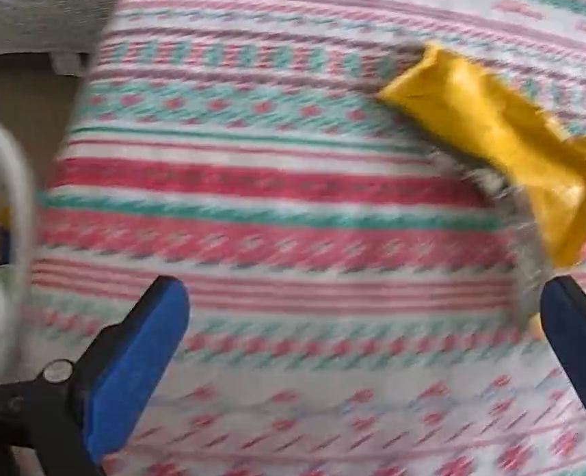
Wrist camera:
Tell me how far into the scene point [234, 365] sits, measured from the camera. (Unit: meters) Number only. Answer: 0.158
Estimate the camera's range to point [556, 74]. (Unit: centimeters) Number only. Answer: 20.7
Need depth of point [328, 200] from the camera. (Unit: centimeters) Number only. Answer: 17.9
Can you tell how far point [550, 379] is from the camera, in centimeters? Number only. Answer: 15.8
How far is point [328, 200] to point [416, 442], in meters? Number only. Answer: 0.109
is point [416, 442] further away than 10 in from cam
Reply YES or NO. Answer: NO.
